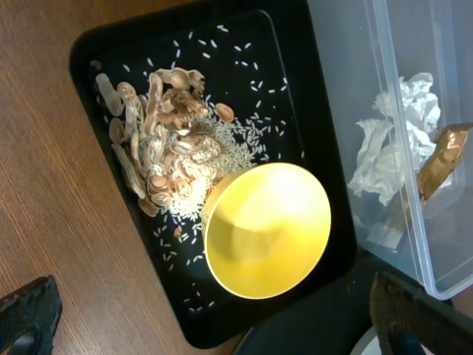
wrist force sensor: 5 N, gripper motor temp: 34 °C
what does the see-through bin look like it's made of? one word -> Plastic
tool tip to the shallow black tray near <99, 59>, in tool frame
[centimeters] Roughly is fine. Tell me briefly. -> Estimate: 9 centimetres left, 5 centimetres up and 19 centimetres forward.
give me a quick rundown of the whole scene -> A black tray on a brown wood surface holds a yellow bowl, a pile of peanut shells and scattered grains that look like rice. Beside it is a clear bin with crumpled white tissue and a shiny gold-brown wrapper in it. Dark gripper tips show at the lower corners.
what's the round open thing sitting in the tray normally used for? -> Holding or serving food
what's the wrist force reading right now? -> 5 N
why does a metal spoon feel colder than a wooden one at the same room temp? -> Metal conducts heat away from your hand faster than wood does.
